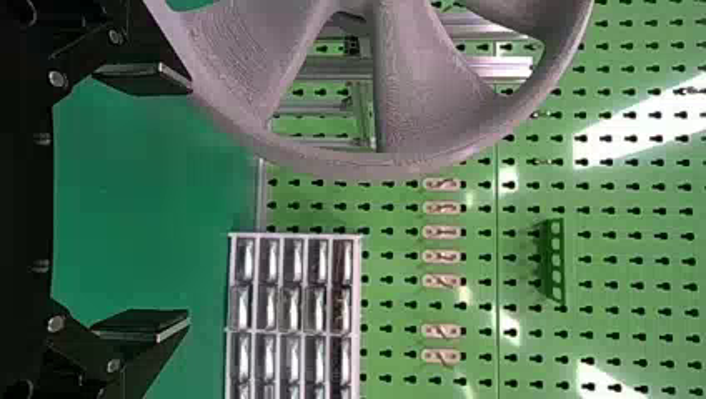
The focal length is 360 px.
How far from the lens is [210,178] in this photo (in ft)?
1.825

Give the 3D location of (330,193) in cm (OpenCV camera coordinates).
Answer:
(-5.1, -2.0, 76.4)

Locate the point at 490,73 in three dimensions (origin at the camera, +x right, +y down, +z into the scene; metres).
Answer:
(0.128, -0.122, 0.339)

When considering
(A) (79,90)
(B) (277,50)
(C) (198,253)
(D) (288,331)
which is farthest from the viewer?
(D) (288,331)

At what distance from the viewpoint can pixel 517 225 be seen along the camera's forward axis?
734 mm

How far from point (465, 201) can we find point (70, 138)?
647 millimetres

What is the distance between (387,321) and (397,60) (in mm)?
607

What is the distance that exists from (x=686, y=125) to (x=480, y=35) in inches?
26.41

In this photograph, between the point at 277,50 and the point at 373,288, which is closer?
the point at 277,50

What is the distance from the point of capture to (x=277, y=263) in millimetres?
605

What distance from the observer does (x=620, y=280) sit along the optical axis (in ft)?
2.331

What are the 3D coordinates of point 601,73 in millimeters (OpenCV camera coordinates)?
(519, -271, 746)

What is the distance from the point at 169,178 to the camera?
445mm

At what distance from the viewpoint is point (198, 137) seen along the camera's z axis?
0.520m

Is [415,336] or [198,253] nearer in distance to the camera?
[198,253]

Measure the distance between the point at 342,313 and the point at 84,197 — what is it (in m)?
0.394

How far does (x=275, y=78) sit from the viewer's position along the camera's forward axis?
224 mm

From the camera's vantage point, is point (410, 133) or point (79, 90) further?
point (79, 90)

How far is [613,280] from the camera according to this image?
2.334 ft

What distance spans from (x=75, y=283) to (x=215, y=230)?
10.47 inches

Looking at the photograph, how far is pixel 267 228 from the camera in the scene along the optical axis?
2.512 feet

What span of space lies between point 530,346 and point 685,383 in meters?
0.293

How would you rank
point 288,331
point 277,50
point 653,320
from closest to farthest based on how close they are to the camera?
point 277,50
point 288,331
point 653,320
